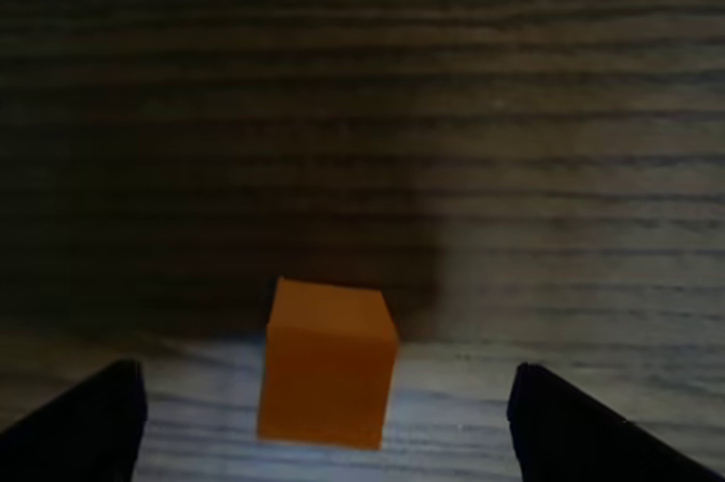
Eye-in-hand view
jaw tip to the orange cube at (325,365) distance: 0.005 meters
